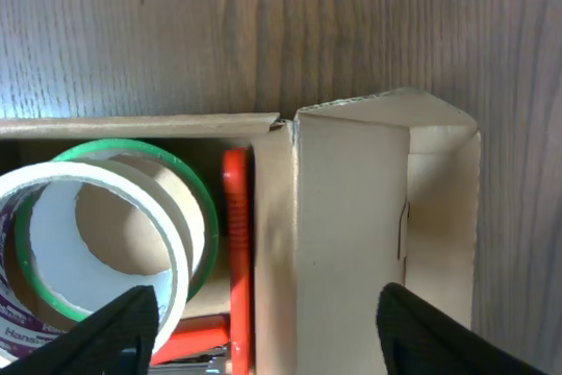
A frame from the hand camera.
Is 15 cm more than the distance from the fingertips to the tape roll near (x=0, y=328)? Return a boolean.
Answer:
True
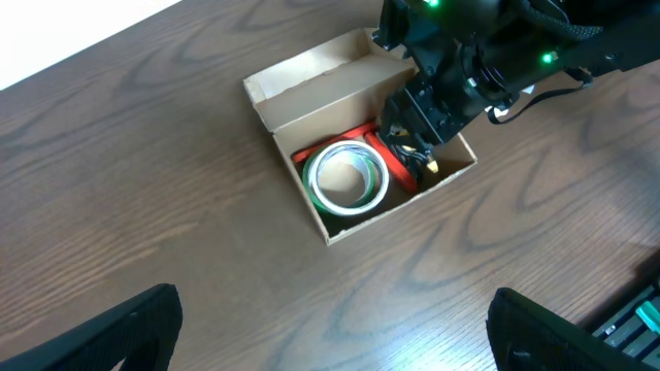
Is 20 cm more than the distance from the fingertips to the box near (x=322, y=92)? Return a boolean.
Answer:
False
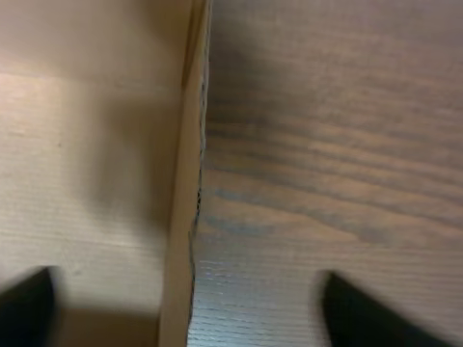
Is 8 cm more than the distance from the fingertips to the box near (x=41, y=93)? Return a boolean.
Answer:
False
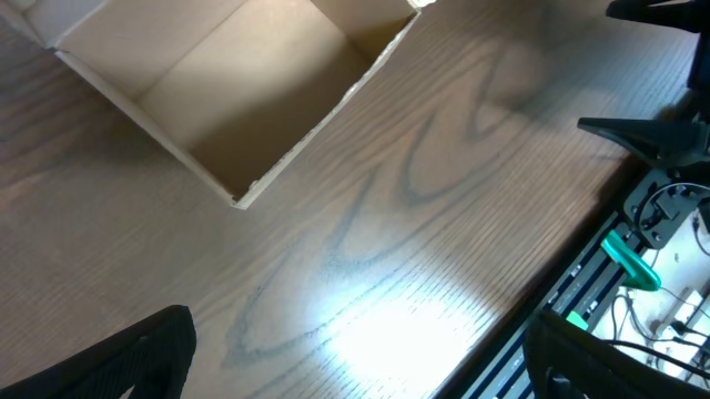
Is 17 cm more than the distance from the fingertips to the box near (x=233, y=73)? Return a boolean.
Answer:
False
